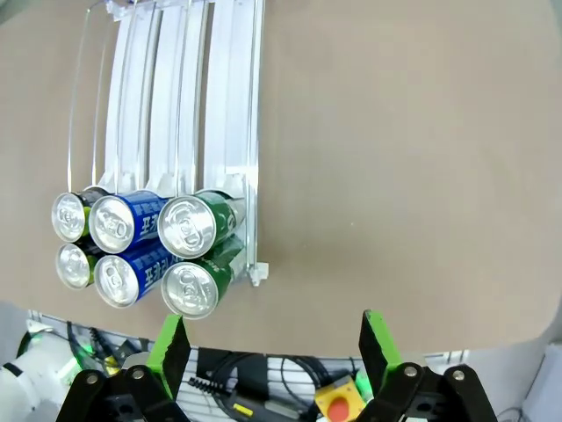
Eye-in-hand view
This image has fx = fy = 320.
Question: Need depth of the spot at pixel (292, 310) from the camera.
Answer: About 39.7 cm.

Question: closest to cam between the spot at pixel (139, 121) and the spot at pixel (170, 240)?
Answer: The spot at pixel (170, 240).

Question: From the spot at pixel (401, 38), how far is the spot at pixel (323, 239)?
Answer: About 27.6 cm.

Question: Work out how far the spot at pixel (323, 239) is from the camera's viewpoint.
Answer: About 38.0 cm.

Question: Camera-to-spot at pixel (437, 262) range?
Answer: About 37.2 cm.

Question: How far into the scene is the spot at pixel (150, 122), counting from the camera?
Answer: About 37.4 cm.

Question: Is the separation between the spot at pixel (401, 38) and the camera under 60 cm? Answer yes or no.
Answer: Yes.

